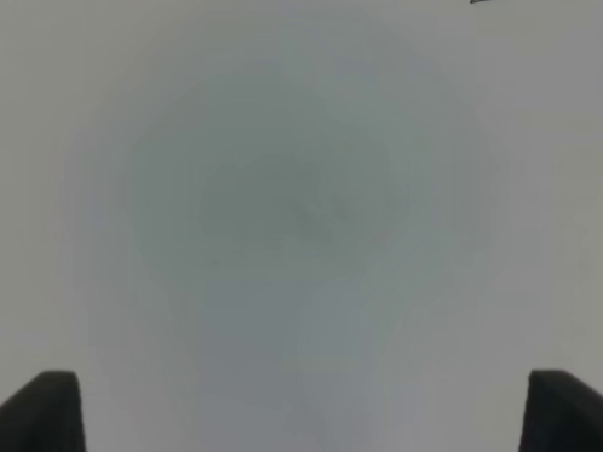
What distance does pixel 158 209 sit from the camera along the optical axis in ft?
1.358

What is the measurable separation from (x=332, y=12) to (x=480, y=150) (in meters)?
0.149

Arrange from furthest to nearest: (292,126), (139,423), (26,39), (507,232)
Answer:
(26,39) > (292,126) > (507,232) > (139,423)

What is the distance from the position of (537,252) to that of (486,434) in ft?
0.356

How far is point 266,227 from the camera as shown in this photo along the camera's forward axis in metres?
0.409

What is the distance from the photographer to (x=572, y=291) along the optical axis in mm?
391

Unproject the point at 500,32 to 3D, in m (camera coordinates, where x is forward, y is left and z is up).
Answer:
(0.501, -0.135, 0.131)

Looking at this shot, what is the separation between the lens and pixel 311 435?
344 millimetres

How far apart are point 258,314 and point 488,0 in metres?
0.291

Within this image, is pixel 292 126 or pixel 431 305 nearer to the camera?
pixel 431 305

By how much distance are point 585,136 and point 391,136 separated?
0.117 metres

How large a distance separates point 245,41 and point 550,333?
267mm

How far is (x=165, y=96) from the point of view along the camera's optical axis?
463 millimetres

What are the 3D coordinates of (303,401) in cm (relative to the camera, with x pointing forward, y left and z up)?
(35.3, -0.1, -8.4)

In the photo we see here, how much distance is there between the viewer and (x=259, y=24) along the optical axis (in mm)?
501

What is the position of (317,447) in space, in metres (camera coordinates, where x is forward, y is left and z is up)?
(0.341, -0.007, -0.102)

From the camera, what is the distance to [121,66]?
0.476 m

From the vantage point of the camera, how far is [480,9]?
51.4 cm

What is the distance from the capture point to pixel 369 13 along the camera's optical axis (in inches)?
20.06

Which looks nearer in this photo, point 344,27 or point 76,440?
point 76,440

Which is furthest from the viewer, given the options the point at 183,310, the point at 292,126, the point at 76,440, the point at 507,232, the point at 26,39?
the point at 26,39

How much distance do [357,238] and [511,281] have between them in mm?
84

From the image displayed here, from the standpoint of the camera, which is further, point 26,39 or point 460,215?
point 26,39
